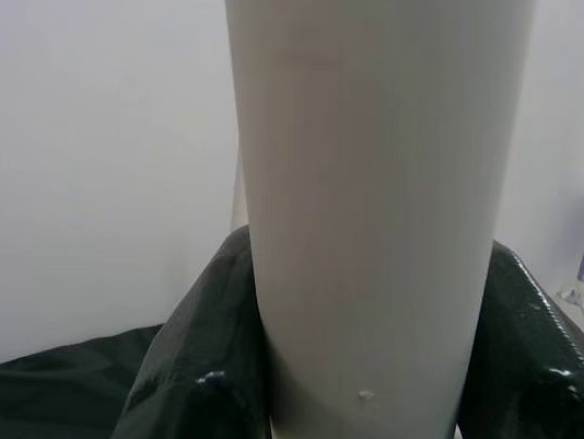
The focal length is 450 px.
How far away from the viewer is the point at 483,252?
0.189 ft

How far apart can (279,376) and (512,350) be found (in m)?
0.033

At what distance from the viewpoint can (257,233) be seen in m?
0.061

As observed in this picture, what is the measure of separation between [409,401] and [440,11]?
5.0 cm

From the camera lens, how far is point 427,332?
2.24 inches

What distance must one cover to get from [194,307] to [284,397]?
0.77 inches

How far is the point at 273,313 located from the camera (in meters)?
0.062

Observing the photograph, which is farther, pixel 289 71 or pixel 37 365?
pixel 37 365

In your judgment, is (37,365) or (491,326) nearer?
(491,326)

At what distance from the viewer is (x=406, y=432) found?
63 millimetres

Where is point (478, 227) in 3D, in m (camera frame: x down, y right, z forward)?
(0.001, 0.024, 0.055)

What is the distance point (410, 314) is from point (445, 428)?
2.5 centimetres

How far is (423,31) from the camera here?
0.051 metres

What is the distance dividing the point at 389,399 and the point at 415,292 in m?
0.016

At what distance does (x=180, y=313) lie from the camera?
0.063m

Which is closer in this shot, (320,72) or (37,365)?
(320,72)

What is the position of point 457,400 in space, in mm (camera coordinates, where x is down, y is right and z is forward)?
(28, 25, 67)

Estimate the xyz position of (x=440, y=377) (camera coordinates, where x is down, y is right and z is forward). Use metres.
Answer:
(0.022, 0.021, 0.061)

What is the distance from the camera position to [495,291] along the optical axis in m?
0.063

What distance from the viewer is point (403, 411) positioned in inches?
2.41

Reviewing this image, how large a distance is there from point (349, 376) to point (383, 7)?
0.046 m
